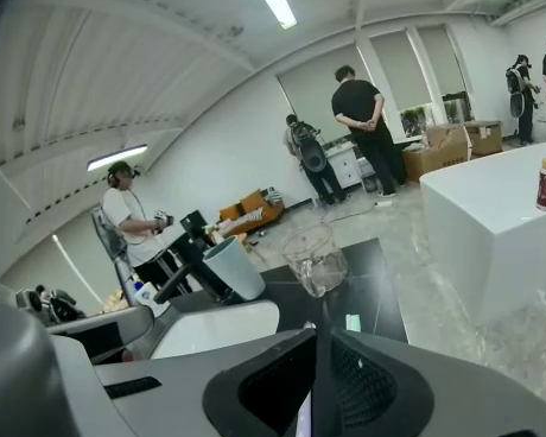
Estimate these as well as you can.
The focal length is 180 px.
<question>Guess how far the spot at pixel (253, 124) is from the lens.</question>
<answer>The camera is 345 cm from the spot at pixel (253, 124).</answer>
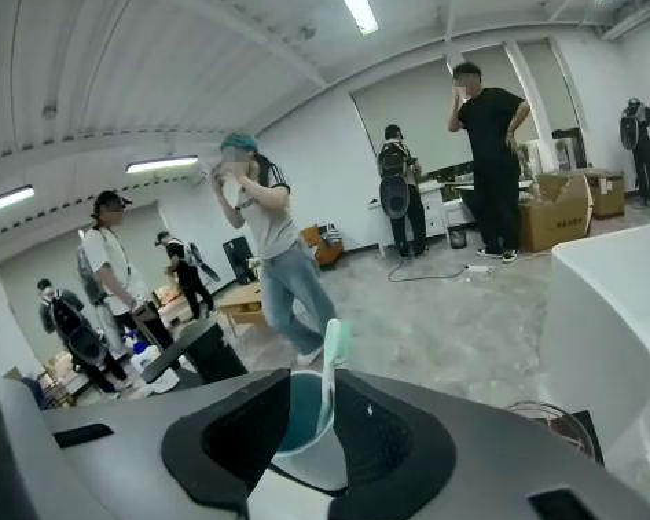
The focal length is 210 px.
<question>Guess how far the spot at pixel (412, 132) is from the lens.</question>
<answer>The camera is 274 cm from the spot at pixel (412, 132).</answer>
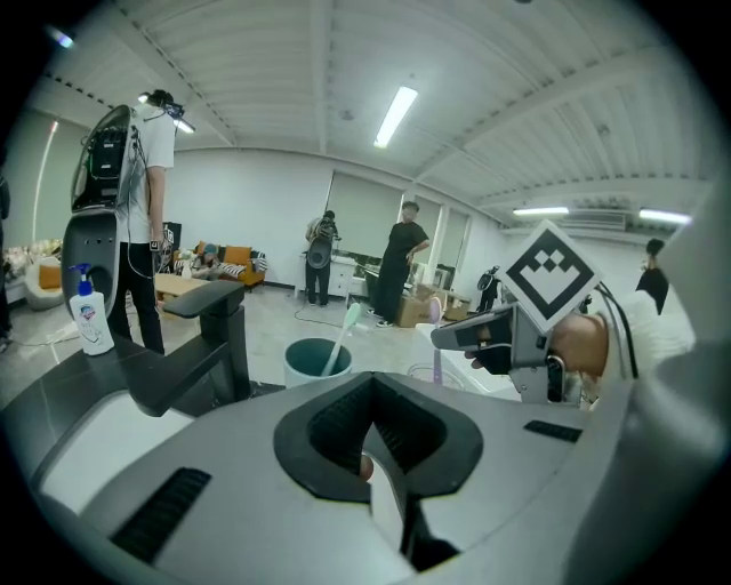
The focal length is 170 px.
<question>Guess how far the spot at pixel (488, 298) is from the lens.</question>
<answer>The camera is 362 cm from the spot at pixel (488, 298).</answer>
